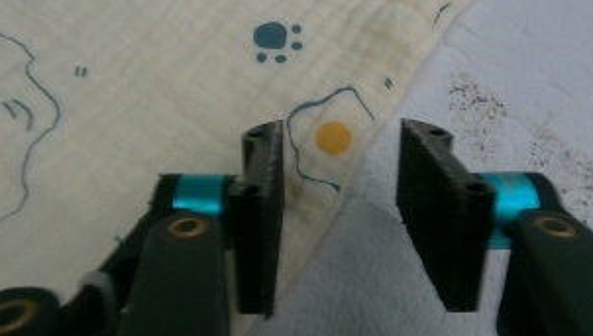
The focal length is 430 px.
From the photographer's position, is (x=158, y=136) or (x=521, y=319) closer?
(x=521, y=319)

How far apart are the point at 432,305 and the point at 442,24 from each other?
8.7cm

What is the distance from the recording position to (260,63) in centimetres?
12.9

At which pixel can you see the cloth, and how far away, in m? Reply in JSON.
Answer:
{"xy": [126, 24], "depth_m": 0.132}

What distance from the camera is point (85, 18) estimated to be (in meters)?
0.13

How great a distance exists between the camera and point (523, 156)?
0.12 m

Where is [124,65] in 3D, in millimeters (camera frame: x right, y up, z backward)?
(-52, 31, -127)

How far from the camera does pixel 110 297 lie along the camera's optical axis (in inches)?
2.50

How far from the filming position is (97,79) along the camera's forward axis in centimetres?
12.5

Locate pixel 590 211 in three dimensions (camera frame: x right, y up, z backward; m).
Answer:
(0.079, -0.011, -0.114)

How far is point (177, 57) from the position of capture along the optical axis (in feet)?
0.42

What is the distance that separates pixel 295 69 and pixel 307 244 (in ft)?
0.17

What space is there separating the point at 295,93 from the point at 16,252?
0.08 meters

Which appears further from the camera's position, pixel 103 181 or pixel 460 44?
pixel 460 44

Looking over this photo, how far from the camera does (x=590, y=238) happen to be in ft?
0.21

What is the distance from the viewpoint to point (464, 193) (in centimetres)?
6.9

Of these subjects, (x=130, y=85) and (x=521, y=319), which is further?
(x=130, y=85)
